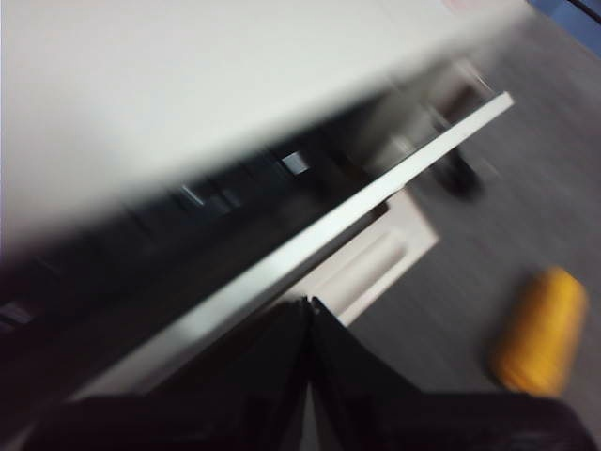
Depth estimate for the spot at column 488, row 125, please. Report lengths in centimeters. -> About 48.8 cm.
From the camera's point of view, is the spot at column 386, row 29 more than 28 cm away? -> No.
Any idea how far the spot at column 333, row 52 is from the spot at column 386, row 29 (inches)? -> About 1.3 in.
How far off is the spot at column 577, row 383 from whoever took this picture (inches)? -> About 14.3 in.
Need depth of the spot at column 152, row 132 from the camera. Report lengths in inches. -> About 5.2 in.
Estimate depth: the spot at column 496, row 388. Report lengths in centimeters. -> About 34.1 cm.
